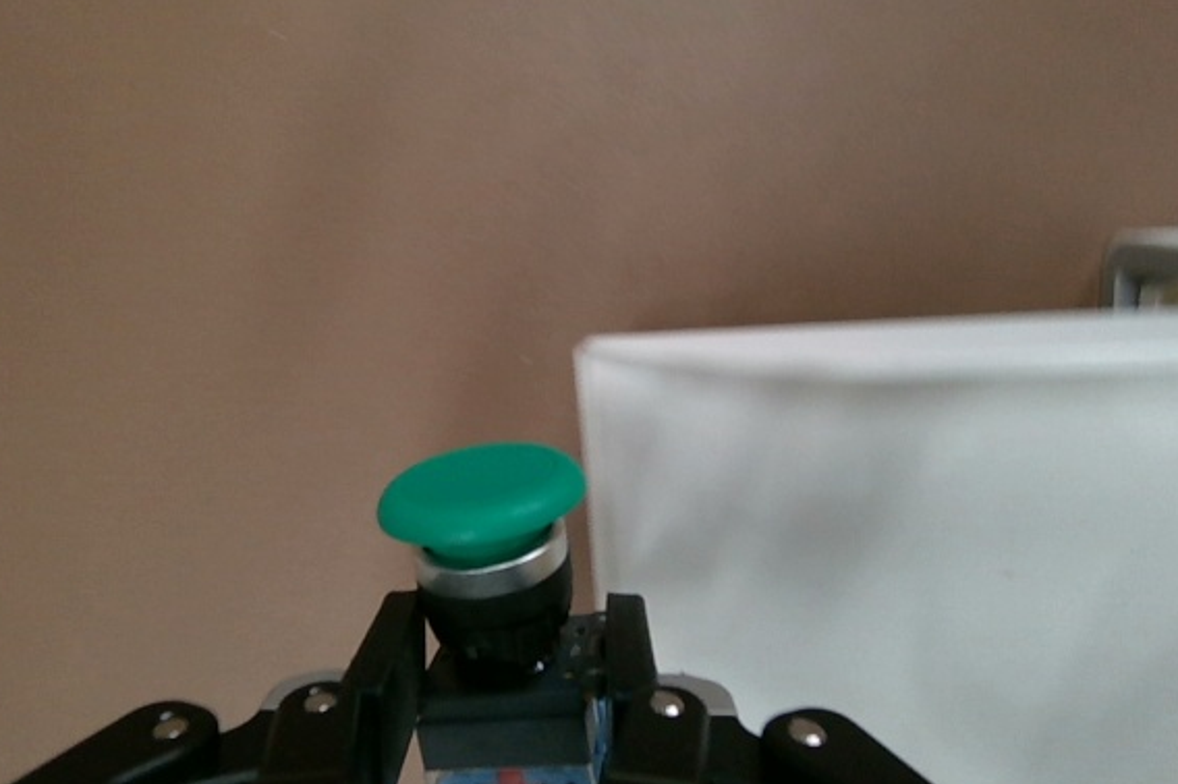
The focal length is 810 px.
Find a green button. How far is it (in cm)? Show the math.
Location: (475, 505)
Edge pixels: (383, 530), (582, 480)
Apparent size = sqrt((582 - 383)^2 + (530 - 480)^2) = 205 px
Real size ≈ 3.6 cm
Depth = focal length * real size / apparent size = 810 * 3.6 / 205 = 14.2 cm
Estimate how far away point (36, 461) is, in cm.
39.3
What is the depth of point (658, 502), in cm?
27.1
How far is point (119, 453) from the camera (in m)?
0.385
